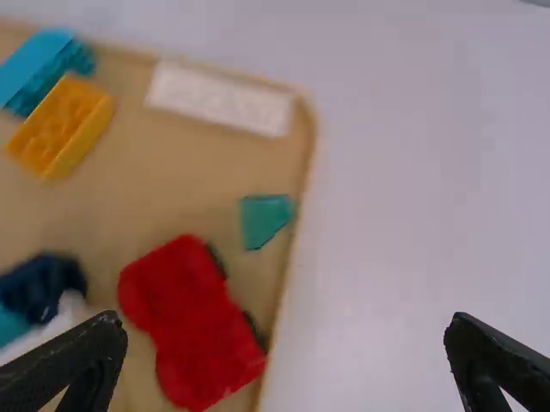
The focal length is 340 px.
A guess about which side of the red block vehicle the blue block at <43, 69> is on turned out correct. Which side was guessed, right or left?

left

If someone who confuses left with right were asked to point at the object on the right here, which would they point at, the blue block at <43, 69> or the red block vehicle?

the blue block

